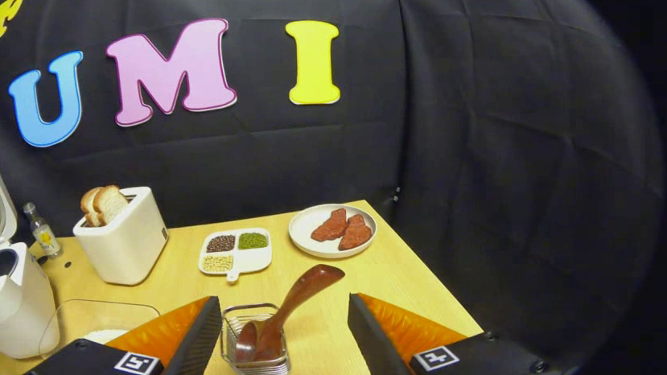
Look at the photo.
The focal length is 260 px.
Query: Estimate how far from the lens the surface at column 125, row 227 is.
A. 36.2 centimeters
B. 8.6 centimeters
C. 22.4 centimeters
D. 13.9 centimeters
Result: A
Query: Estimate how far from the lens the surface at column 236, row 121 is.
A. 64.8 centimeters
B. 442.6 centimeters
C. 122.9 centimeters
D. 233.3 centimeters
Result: A
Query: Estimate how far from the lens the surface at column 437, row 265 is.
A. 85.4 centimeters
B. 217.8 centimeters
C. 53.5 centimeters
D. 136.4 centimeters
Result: A
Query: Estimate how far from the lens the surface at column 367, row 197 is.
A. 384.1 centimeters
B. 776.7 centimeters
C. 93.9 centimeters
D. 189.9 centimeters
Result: C
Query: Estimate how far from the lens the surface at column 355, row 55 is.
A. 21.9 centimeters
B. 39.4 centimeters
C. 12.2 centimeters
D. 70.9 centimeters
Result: D
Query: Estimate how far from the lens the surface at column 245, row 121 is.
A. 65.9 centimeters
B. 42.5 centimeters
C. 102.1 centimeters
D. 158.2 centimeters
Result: A
